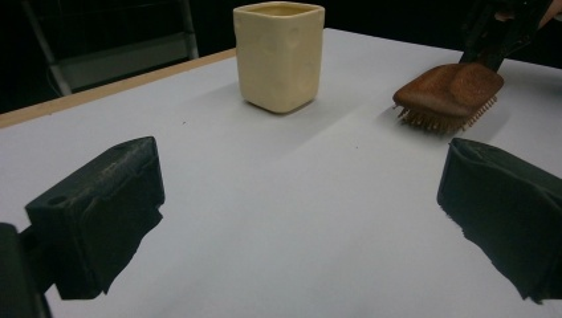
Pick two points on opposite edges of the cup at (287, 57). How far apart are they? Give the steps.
Real span ≈ 9.9 cm
Edge pixels: (236, 57), (321, 57)
Apparent span = 321 - 236 = 85 px
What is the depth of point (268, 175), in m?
0.258
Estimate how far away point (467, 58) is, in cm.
36.9
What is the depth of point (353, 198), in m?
0.236
